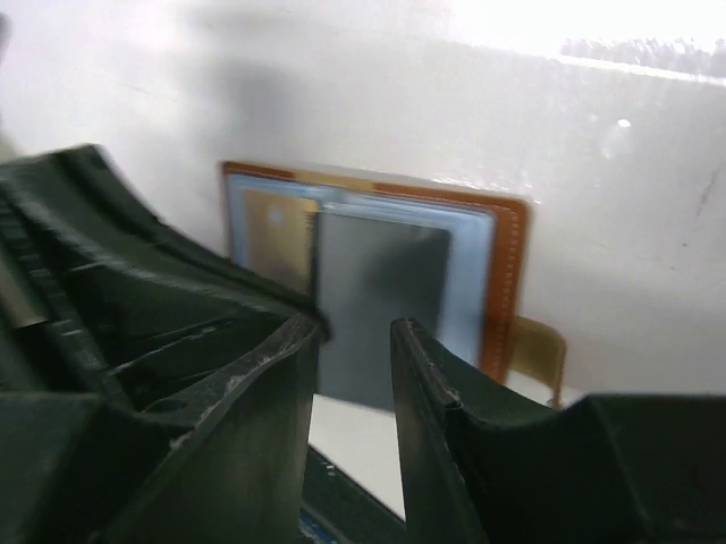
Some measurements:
> the depth at the spot at <276, 200>? A rough figure will do.
22 centimeters.
> What's the z-distance of the spot at <407, 42> from the camera? A rough figure will do.
16 centimeters.
> What's the depth of the spot at <534, 258> in this frame? A rough figure will do.
15 centimeters.
> I'm wondering how far the spot at <402, 263> is from the spot at <276, 200>. A rough figure will do.
8 centimeters.
> Taking the spot at <722, 202> as the reference, how far behind it is the spot at <488, 193> in depth? A rough figure will do.
4 centimeters.
> Tell which is farther away: the spot at <233, 409> or the spot at <402, 263>.
The spot at <402, 263>.
> How far are the spot at <534, 258> and the spot at <488, 193> from each other? A rough figure will do.
3 centimeters.
